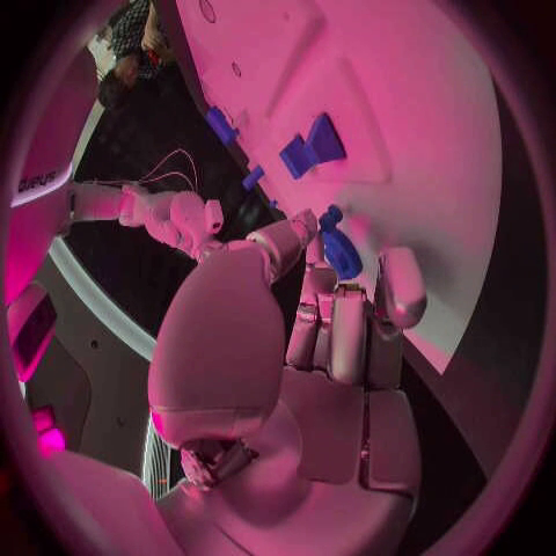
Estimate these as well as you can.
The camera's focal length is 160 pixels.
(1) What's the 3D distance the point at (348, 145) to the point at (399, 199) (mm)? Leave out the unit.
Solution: 35
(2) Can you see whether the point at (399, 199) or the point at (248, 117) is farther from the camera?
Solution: point at (248, 117)
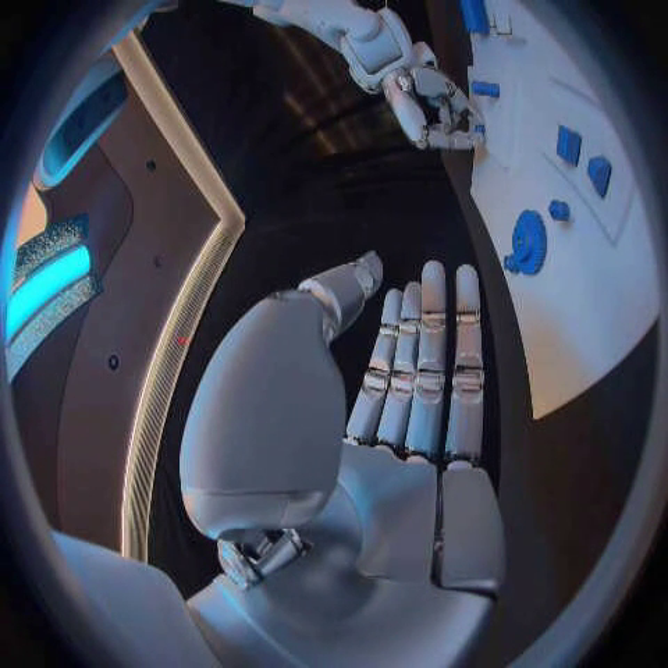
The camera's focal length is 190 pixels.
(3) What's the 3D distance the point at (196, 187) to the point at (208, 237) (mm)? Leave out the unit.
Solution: 424
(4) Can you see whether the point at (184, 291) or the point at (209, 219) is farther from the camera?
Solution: point at (209, 219)
